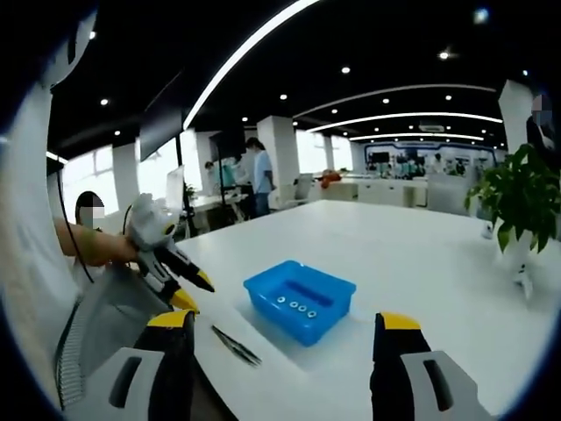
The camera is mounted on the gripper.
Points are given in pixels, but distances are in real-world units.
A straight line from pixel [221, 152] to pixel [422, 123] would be 5.04 m long.
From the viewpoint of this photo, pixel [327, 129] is 4.96 m away.
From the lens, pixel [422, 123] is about 3.36 m away.
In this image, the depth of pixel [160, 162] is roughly 3.37 m.
